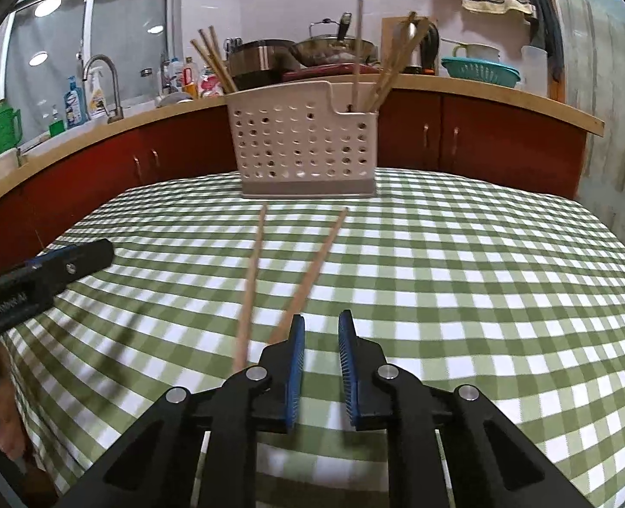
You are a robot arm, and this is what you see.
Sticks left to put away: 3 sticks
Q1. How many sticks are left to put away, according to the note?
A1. There are 3 sticks left to put away.

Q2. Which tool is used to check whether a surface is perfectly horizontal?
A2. A spirit level

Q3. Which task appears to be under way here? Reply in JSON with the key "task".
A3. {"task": "picking up chopsticks and placing them in the holder"}

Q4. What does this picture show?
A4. A gripper with two jaws reaches over a table with a checked cloth, where two sticks lie in front of a perforated holder, with a kitchen counter behind.

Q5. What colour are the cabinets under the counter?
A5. The cabinets are dark red.

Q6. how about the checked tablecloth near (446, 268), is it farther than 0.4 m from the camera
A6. No.

